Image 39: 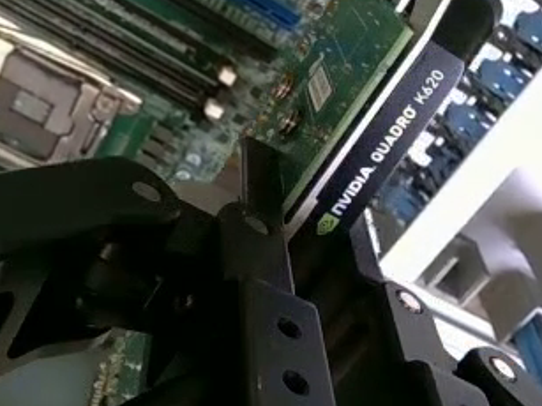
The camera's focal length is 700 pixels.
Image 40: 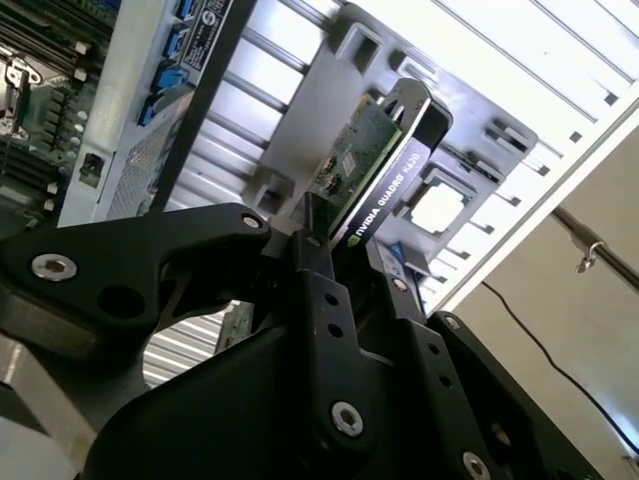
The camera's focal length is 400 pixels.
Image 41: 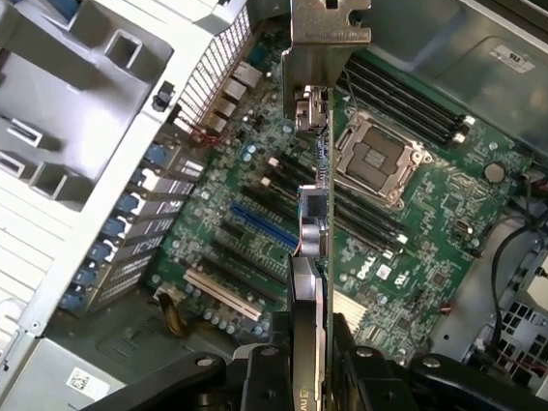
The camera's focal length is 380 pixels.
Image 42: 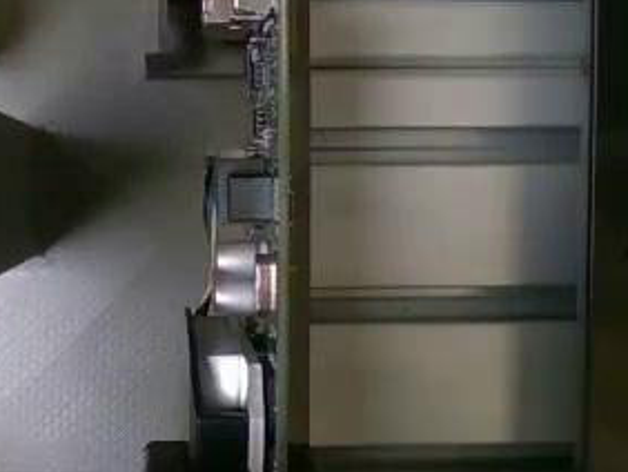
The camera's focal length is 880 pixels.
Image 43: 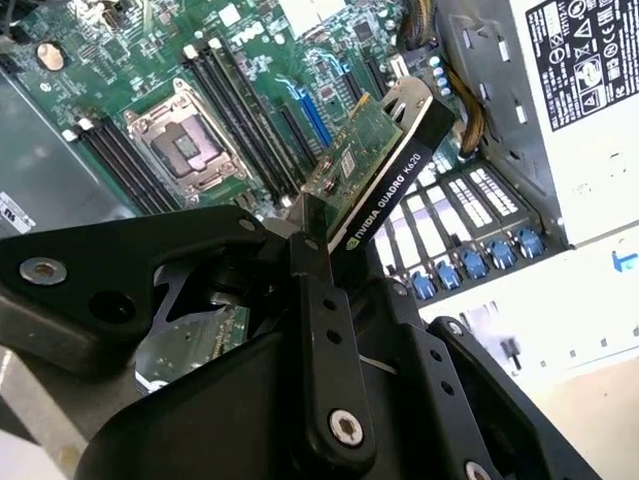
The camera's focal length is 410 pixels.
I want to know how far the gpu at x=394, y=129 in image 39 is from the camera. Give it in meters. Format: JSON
{"answer_m": 0.125}
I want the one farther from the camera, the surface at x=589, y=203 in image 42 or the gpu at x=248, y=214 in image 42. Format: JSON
{"answer": "surface at x=589, y=203 in image 42"}
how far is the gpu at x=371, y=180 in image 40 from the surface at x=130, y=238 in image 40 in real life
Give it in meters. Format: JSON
{"answer_m": 0.074}
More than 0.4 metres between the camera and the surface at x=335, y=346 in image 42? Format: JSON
{"answer": false}
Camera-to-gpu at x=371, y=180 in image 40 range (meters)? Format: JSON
{"answer_m": 0.126}
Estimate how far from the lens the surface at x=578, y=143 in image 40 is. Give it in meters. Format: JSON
{"answer_m": 0.379}
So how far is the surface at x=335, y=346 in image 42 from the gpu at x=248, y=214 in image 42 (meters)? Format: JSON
{"answer_m": 0.079}
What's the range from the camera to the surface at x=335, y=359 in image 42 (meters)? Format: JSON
{"answer_m": 0.222}
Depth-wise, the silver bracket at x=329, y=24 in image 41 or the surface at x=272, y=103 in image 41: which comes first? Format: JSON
{"answer": "silver bracket at x=329, y=24 in image 41"}
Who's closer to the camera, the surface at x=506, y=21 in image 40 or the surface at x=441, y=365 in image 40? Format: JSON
{"answer": "surface at x=441, y=365 in image 40"}
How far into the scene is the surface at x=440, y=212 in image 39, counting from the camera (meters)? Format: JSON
{"answer_m": 0.250}
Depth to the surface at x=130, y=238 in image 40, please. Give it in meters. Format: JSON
{"answer_m": 0.080}
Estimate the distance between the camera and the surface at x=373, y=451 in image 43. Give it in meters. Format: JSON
{"answer_m": 0.062}
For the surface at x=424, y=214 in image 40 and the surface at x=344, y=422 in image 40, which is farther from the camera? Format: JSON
{"answer": "surface at x=424, y=214 in image 40"}
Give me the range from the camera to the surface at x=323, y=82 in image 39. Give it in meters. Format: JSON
{"answer_m": 0.144}
